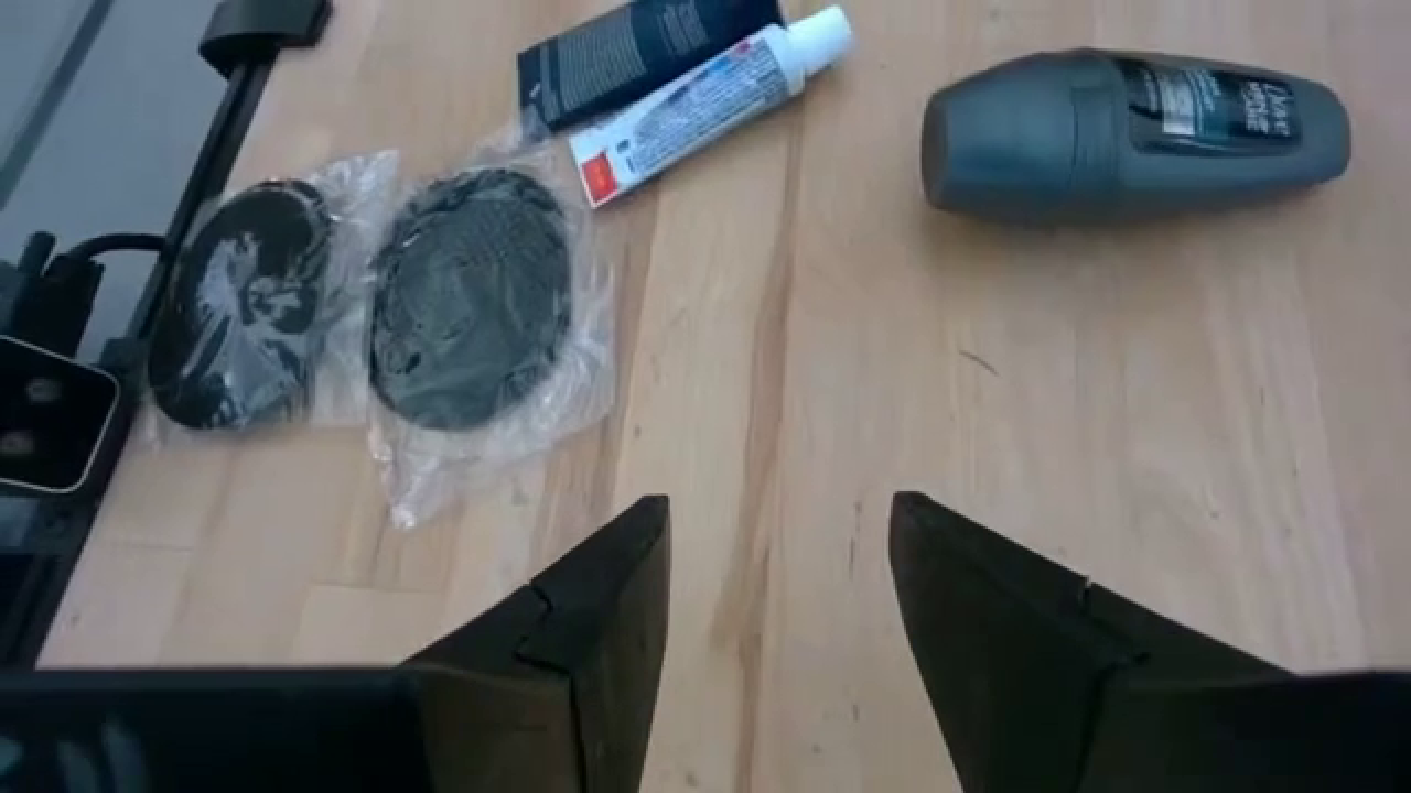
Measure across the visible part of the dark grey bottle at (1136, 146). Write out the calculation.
True span: about 4.2 cm
Endpoints: (1136, 53), (1136, 219)
Span in the image = 219 - 53 = 166 px
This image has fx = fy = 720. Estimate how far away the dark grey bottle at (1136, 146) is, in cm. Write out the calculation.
Depth = focal length * true span / span in the image = 720 * 4.2 / 166 = 18.2 cm
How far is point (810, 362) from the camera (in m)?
0.213
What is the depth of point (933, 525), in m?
0.092
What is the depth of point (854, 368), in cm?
21.0
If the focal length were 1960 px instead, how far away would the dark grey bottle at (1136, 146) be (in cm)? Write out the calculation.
Depth = focal length * true span / span in the image = 1960 * 4.2 / 166 = 49.6 cm
